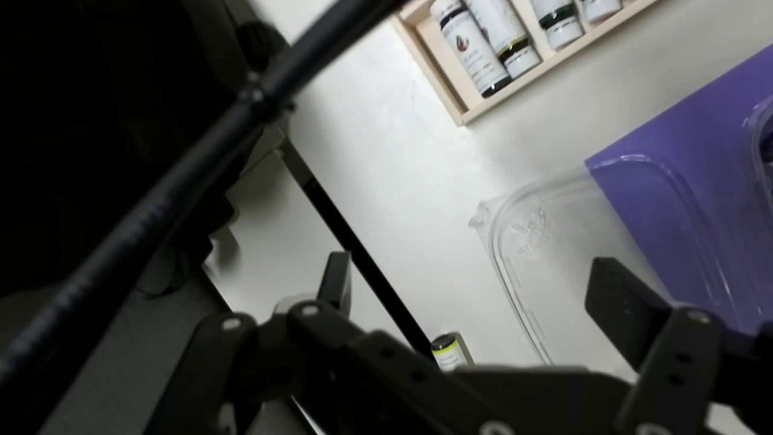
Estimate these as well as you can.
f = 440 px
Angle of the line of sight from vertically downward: 23°
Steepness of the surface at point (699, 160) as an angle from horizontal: 0°
